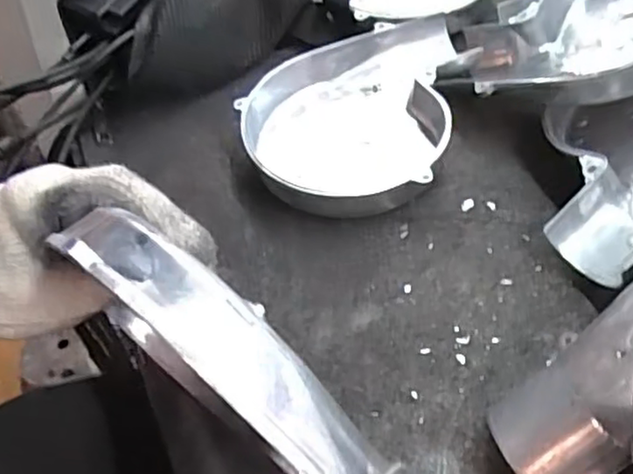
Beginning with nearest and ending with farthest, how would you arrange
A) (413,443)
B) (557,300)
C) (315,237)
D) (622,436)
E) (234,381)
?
(234,381) → (622,436) → (413,443) → (557,300) → (315,237)

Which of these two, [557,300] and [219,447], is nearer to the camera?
[219,447]

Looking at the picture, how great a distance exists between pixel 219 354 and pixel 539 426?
157 millimetres

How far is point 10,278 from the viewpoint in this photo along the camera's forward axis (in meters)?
0.31

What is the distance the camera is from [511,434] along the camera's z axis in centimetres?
30.7

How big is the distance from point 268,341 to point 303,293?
17.0 cm

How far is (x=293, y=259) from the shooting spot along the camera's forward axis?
0.43 metres

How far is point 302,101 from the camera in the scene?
0.51m

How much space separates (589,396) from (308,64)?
1.074ft

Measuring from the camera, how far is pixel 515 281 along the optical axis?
39.7 centimetres

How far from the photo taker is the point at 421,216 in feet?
1.44

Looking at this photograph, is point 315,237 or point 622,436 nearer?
point 622,436

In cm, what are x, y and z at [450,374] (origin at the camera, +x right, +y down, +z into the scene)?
(7.4, 7.6, 36.1)

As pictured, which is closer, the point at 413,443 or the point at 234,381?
the point at 234,381

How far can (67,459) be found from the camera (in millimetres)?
454

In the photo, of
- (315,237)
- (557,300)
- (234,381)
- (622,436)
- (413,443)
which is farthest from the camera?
(315,237)

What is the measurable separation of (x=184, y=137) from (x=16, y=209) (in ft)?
0.78

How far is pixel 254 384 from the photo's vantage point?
0.24 m

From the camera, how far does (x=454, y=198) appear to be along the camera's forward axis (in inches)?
17.62

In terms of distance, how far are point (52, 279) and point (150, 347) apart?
0.08 meters

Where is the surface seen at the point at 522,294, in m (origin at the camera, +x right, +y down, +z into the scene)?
(0.123, 0.035, 0.389)

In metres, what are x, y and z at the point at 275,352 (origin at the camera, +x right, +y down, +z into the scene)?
(-0.015, 0.043, 0.247)

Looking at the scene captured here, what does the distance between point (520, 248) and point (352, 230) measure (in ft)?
0.35
